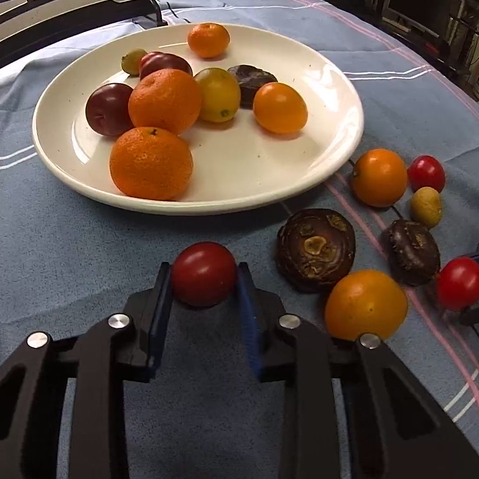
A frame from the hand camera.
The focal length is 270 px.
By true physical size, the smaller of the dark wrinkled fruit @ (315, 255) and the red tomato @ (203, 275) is the red tomato.
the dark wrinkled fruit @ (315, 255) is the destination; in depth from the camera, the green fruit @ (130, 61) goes closer
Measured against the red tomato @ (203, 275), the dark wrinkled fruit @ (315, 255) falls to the right in the image.
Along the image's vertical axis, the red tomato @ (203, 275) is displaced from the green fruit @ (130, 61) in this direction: down.
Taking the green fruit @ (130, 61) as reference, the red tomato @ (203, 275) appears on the right side in the photo.
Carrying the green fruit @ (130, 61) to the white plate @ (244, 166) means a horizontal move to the right in the frame.
